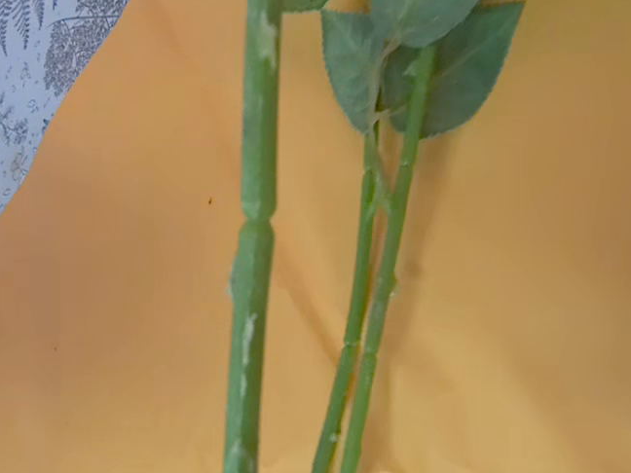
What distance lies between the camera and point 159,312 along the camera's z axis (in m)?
0.291

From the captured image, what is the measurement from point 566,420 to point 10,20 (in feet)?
1.510

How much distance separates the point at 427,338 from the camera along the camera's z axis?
211 mm

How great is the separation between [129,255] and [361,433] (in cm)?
15.6

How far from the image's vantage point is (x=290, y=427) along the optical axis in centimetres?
23.4

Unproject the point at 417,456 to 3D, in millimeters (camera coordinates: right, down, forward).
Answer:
(29, 63, 204)

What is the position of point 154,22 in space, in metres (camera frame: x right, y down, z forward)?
(-0.087, -0.105, 0.341)

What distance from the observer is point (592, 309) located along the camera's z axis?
18.5cm

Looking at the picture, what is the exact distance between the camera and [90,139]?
354mm

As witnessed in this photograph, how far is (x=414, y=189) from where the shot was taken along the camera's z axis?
0.227 metres

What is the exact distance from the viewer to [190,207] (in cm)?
29.3

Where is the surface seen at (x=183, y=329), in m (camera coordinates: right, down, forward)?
(-0.059, 0.038, 0.281)

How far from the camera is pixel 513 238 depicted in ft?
0.663

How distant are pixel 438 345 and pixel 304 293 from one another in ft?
0.187

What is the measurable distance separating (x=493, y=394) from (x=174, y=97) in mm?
202

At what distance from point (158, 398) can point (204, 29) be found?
6.50 inches

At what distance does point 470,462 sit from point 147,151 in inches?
8.10

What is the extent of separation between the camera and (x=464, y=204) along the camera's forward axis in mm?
214
